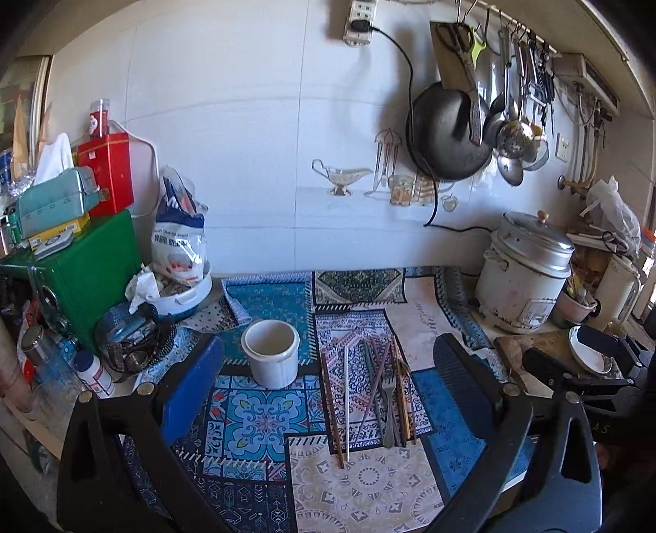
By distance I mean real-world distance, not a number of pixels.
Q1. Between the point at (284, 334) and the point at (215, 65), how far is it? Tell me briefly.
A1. Roughly 22.4 inches in a straight line.

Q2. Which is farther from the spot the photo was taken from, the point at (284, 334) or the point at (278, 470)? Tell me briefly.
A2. The point at (284, 334) is farther.

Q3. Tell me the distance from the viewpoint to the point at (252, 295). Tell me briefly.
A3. That's 24.4 inches.

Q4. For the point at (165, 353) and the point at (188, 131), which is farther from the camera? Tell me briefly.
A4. The point at (188, 131), I'd say.

